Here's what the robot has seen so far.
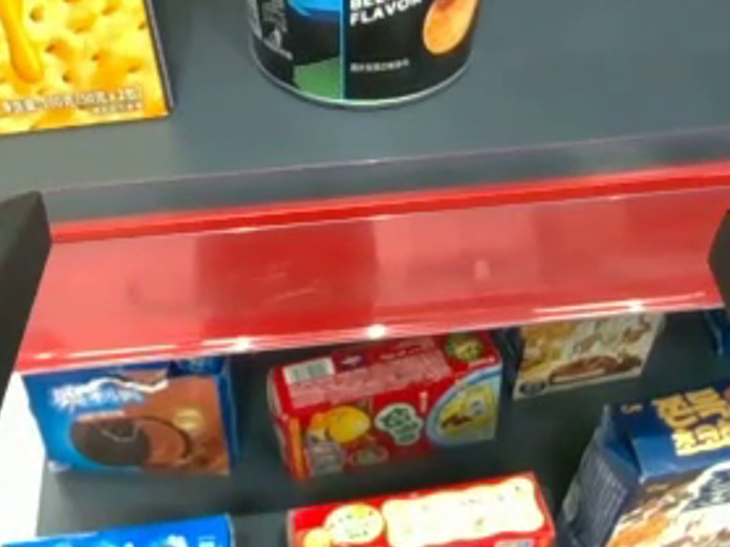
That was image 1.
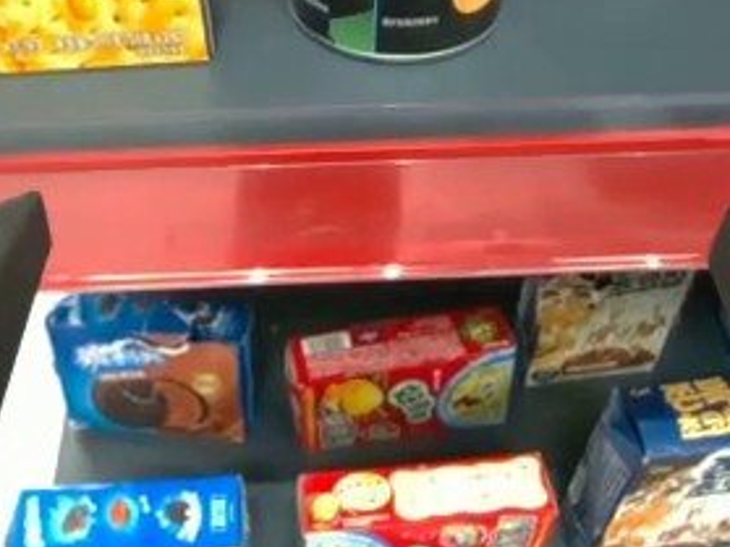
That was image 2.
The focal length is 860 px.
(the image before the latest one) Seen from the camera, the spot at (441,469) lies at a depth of 22.4 in.
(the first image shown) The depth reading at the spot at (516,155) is 8.9 in.
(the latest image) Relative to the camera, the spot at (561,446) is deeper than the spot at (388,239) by 13.4 in.
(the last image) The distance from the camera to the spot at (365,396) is 21.6 in.
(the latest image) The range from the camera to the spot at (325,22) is 9.7 in.
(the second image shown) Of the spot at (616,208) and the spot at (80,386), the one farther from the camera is the spot at (80,386).
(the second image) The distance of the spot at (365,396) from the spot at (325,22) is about 13.3 in.
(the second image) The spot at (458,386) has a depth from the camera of 21.9 in.
